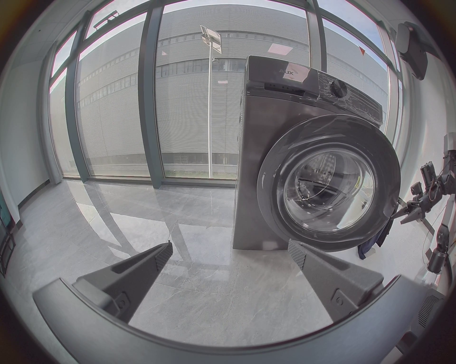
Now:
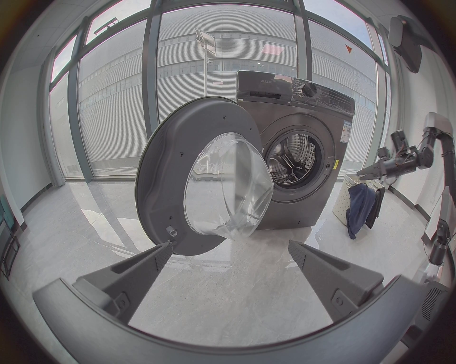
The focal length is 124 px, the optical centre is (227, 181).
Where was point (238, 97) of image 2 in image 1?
[247, 91]
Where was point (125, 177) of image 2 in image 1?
[121, 178]
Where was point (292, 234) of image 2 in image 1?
hidden
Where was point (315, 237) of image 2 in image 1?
hidden
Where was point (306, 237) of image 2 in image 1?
hidden
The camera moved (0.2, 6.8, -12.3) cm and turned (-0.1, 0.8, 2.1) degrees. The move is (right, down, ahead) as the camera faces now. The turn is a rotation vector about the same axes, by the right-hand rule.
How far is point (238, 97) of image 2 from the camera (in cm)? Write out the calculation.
Same point in image 1: (247, 91)
Lens distortion: too large to triangulate
Depth ~ 41.6 cm
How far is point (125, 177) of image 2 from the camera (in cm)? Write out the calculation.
Same point in image 1: (121, 178)
Lens distortion: too large to triangulate
Depth ~ 133.8 cm
